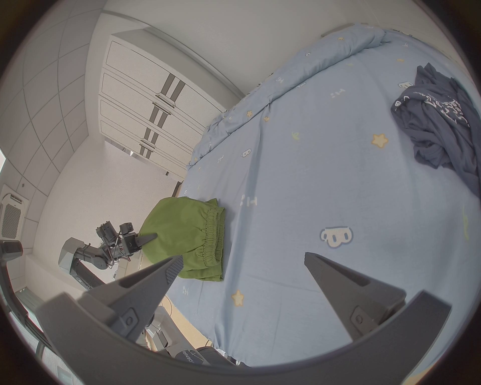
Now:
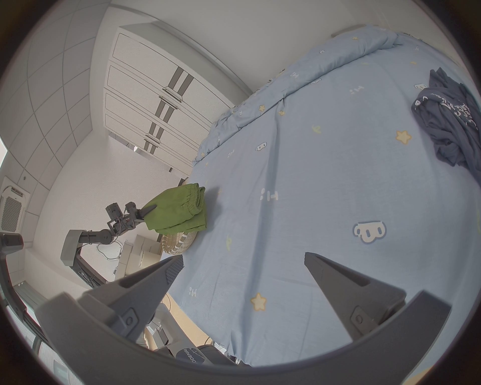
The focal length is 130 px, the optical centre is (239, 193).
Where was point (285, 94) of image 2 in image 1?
[271, 100]
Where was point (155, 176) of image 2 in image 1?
[152, 180]
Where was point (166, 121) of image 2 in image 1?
[160, 126]
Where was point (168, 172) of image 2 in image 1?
[165, 176]
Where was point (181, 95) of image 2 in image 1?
[174, 101]
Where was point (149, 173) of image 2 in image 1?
[145, 176]
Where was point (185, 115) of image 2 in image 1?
[178, 120]
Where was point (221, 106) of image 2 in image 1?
[213, 110]
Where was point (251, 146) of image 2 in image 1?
[238, 152]
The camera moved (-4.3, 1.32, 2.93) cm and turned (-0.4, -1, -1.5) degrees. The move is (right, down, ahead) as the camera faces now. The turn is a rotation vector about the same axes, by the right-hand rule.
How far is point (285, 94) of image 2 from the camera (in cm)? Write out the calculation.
Same point in image 1: (271, 100)
Lens distortion: too large to triangulate
Estimated depth ≈ 51.5 cm
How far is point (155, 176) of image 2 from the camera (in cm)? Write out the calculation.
Same point in image 1: (152, 180)
Lens distortion: too large to triangulate
Estimated depth ≈ 313.1 cm
